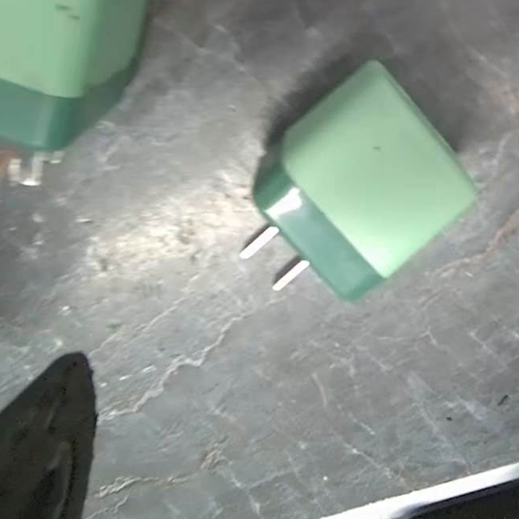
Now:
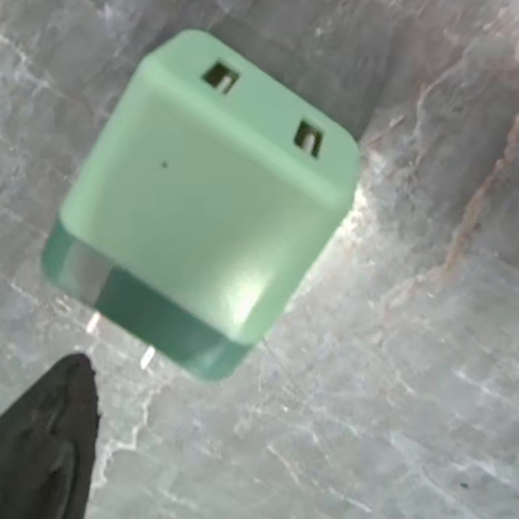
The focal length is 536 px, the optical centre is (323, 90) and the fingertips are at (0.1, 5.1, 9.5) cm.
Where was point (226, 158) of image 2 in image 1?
[416, 155]
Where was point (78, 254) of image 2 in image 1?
[293, 193]
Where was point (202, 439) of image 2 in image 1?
[261, 362]
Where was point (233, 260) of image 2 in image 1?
[395, 223]
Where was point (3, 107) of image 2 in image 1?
[201, 77]
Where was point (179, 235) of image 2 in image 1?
[367, 198]
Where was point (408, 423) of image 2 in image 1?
[424, 367]
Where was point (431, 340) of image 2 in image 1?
[459, 306]
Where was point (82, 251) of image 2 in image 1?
[296, 192]
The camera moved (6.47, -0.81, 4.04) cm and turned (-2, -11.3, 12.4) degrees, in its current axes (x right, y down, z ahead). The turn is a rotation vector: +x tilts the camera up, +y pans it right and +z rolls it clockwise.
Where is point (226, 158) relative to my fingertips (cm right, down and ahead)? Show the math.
Same point in image 1: (416, 155)
Lens distortion: small
Corrected for the turn = (416, 155) rotated by (2, 11.3, -12.4) degrees = (540, 105)
Disparity in x = 540 - 226 = 314 px
Pixels from centre = 540 - 323 = 217 px
Depth = (focal length · move right - pixels from centre · move ahead) / disparity = (536 · 6.47 - 217 · 4.04) / 314 = (3467.92 - 876.68) / 314 = 2591.24 / 314 = 8.3 cm
Right of the camera = (x - centre x) · depth / focal length = (226 - 323) · 8.3 / 536 = -1.5 cm
Down from the camera = (y - centre y) · depth / focal length = (158 - 90) · 8.3 / 536 = 1.1 cm
Offset = (right, down, depth) - fingertips = (-1.5, 1.1, 8.3) - (0.1, 5.1, 9.5) = (-1.6, -4.0, -1.2) cm
Is that point where the fingertips would close? no
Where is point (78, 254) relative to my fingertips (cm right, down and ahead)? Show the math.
Same point in image 1: (293, 193)
Lens distortion: small
Corrected for the turn = (293, 193) rotated by (2, 11.3, -12.4) degrees = (419, 168)
Disparity in x = 419 - 78 = 341 px
Pixels from centre = 419 - 323 = 96 px
Depth = (focal length · move right - pixels from centre · move ahead) / disparity = (536 · 6.47 - 96 · 4.04) / 341 = (3467.92 - 387.84) / 341 = 3080.08 / 341 = 9.0 cm
Right of the camera ≈ -4.1 cm
Down from the camera ≈ 2.6 cm
Offset = (right, down, depth) - fingertips = (-4.1, 2.6, 9.0) - (0.1, 5.1, 9.5) = (-4.2, -2.5, -0.5) cm
Is that point where the fingertips would close? no
